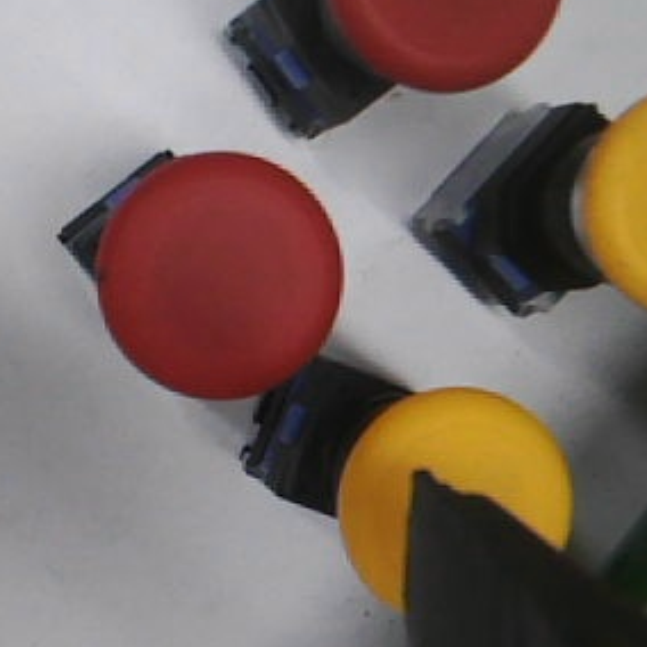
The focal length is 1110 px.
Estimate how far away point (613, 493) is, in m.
0.262
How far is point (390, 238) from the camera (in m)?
0.251
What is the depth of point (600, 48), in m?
0.255
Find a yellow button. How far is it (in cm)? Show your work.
Position in the image: (463, 433)
Endpoints: (340, 527), (556, 442)
Apparent span = sqrt((556 - 340)**2 + (527 - 442)**2) = 232 px
Actual span ~ 3.7 cm
Depth = focal length * actual span / apparent span = 1110 * 3.7 / 232 = 17.7 cm
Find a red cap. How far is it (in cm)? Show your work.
Position in the image: (222, 274)
Endpoints: (137, 366), (303, 187)
Apparent span = sqrt((303 - 137)**2 + (366 - 187)**2) = 244 px
Actual span ~ 3.7 cm
Depth = focal length * actual span / apparent span = 1110 * 3.7 / 244 = 16.8 cm
